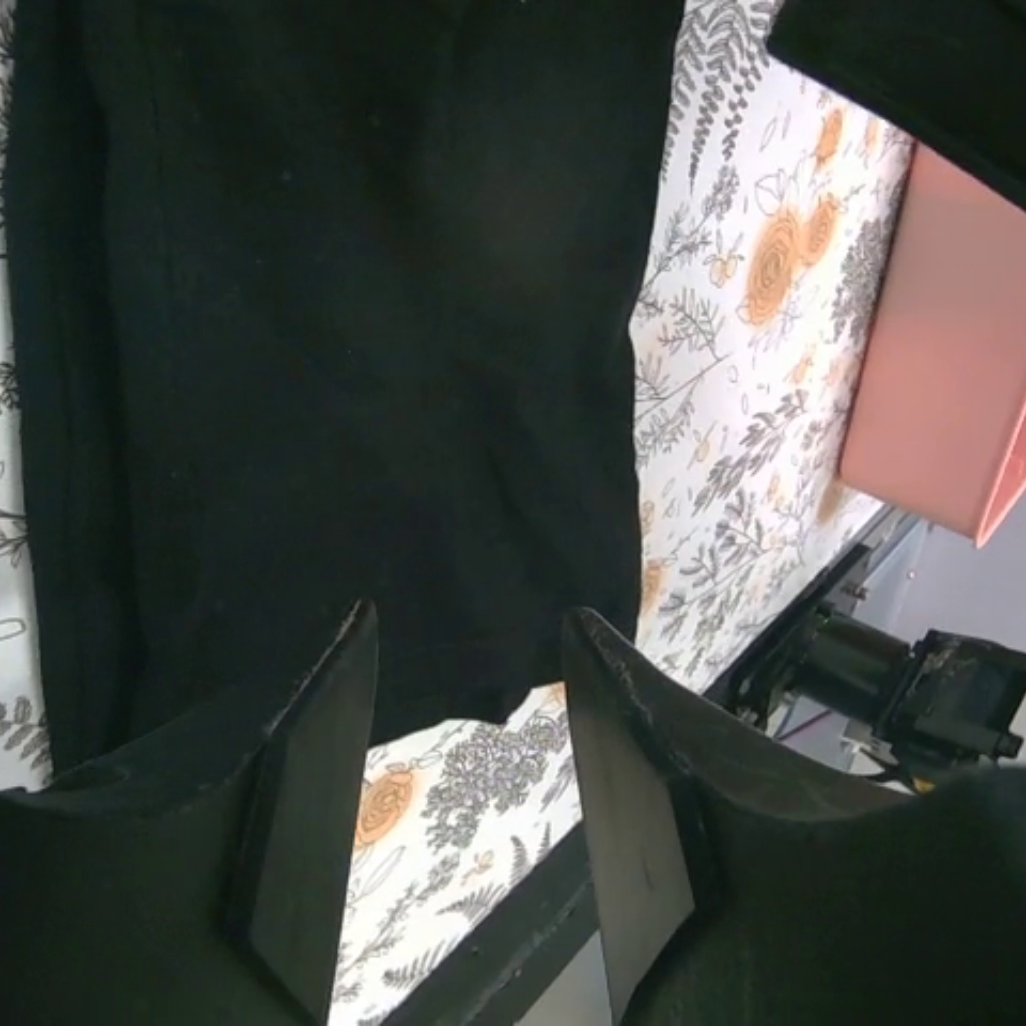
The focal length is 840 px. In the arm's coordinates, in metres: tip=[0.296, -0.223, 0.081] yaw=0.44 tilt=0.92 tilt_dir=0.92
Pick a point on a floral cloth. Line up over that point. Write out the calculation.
Floral cloth: pixel (783, 176)
Spot straight below the gripper: (267, 518)
Gap right in the image ≈ 0.237 m
Gap up in the image ≈ 0.051 m
Image right, in the arm's axes = (cos(yaw), sin(yaw)) = (cos(0.44), sin(0.44)) = (0.905, 0.426)
Image up, in the arm's axes = (-sin(yaw), cos(yaw)) = (-0.426, 0.905)
Move = gap right × image right + gap up × image up = 0.237 × (0.905, 0.426) + 0.051 × (-0.426, 0.905) = (0.193, 0.147) m
New position = tip + move = (0.296, -0.223) + (0.193, 0.147) = (0.489, -0.076) m
Length of the move = √(0.193² + 0.147²) = 0.243 m
Lined up before the move (within 0.02 m)? 0.243 ≥ 0.02, so no
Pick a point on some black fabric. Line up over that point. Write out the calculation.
Black fabric: pixel (328, 240)
Spot straight below the gripper: (267, 518)
Gap right in the image ≈ 0.018 m
Gap up in the image ≈ 0.057 m
Image right, in the arm's axes = (cos(yaw), sin(yaw)) = (cos(0.44), sin(0.44)) = (0.905, 0.426)
Image up, in the arm's axes = (-sin(yaw), cos(yaw)) = (-0.426, 0.905)
Move = gap right × image right + gap up × image up = 0.018 × (0.905, 0.426) + 0.057 × (-0.426, 0.905) = (-0.008, 0.059) m
New position = tip + move = (0.296, -0.223) + (-0.008, 0.059) = (0.288, -0.164) m
Length of the move = √((-0.008)² + 0.059²) = 0.060 m
Lined up before the move (within 0.02 m)? 0.060 ≥ 0.02, so no
